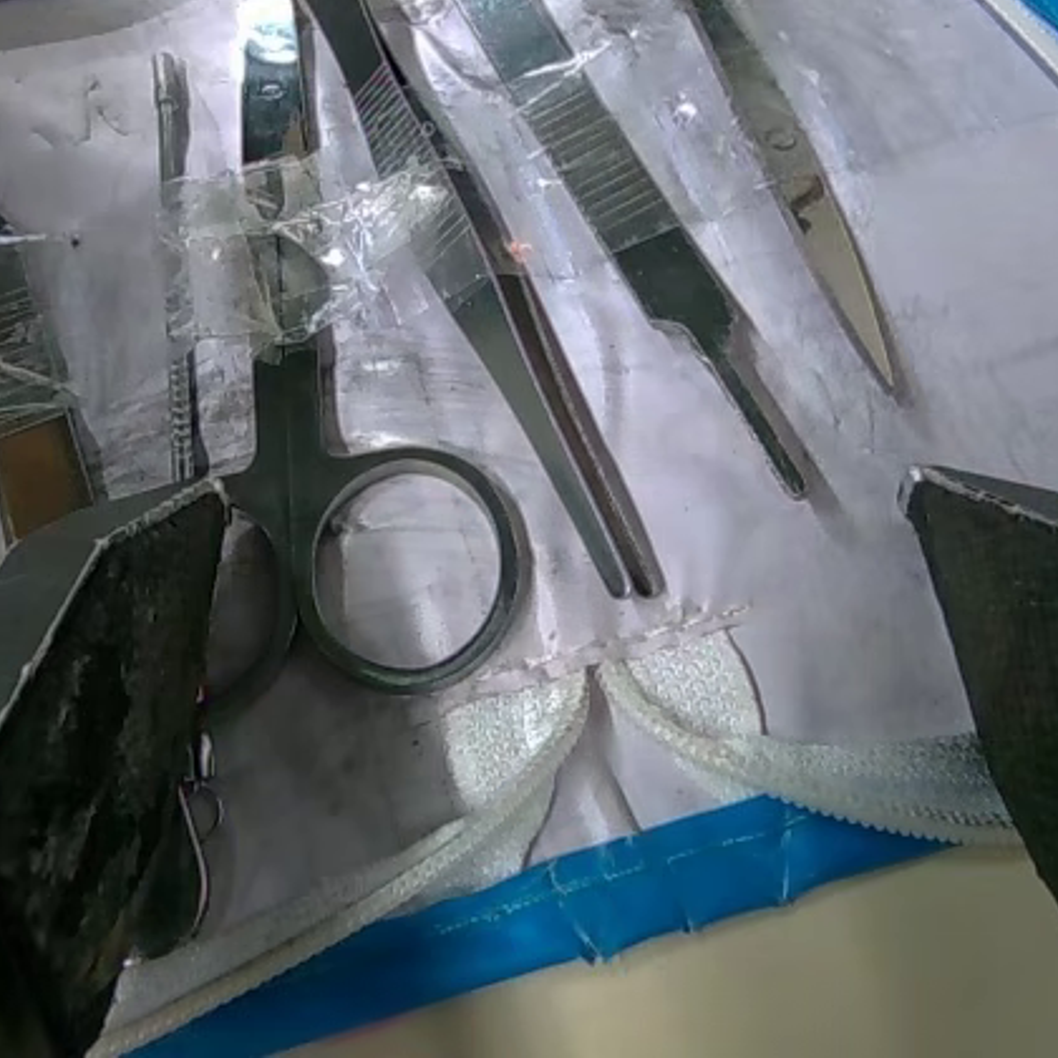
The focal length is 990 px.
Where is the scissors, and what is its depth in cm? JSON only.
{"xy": [301, 479], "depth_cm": 10.4}
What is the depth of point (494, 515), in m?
0.101
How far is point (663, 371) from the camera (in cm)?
10.8
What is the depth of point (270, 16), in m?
0.148
